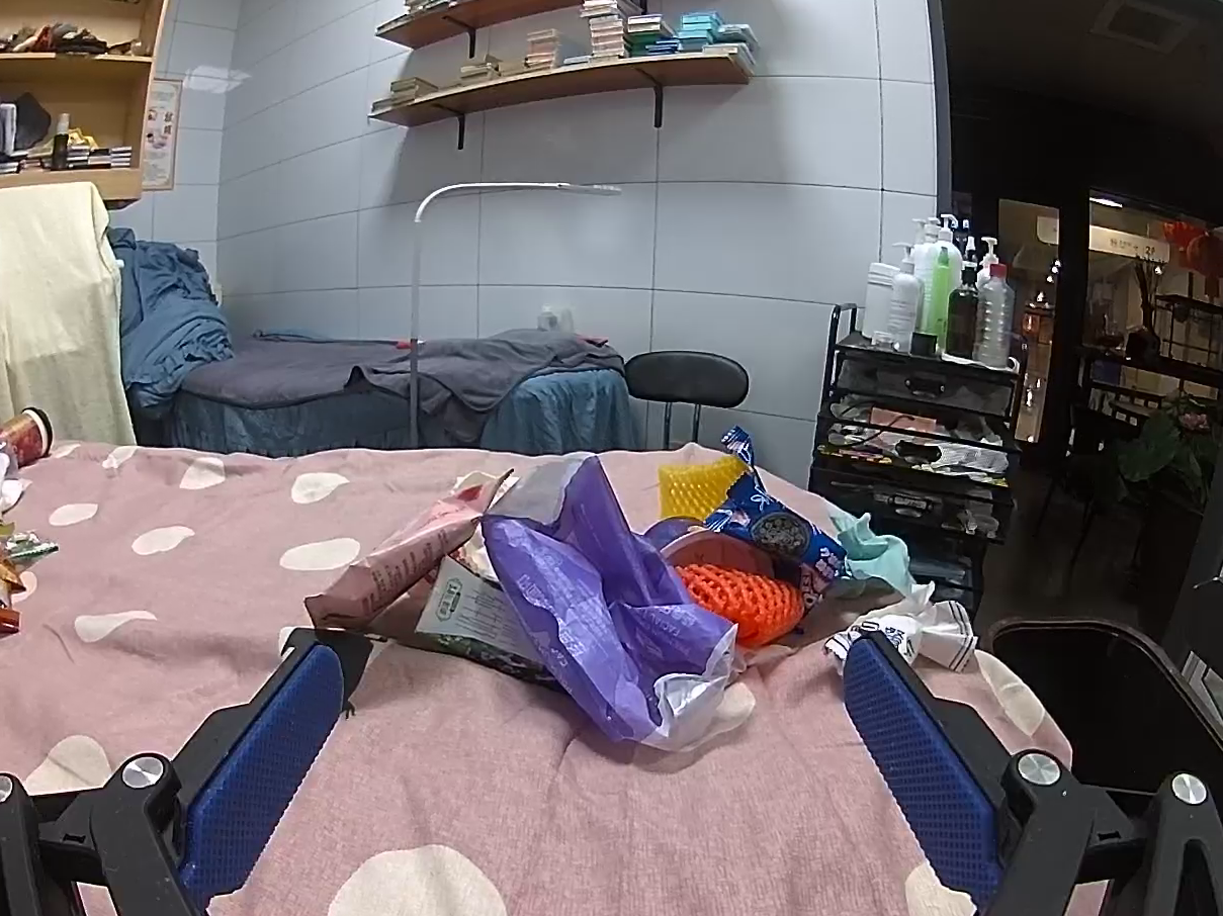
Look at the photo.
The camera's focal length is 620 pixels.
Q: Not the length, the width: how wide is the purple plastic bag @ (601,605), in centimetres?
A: around 7.6 centimetres
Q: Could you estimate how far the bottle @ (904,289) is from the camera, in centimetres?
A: around 102.1 centimetres
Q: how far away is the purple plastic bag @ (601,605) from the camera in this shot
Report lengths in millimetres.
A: around 283 millimetres
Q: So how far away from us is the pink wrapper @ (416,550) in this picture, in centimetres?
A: around 30.0 centimetres
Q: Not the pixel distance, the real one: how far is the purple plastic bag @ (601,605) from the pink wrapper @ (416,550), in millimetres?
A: around 96 millimetres
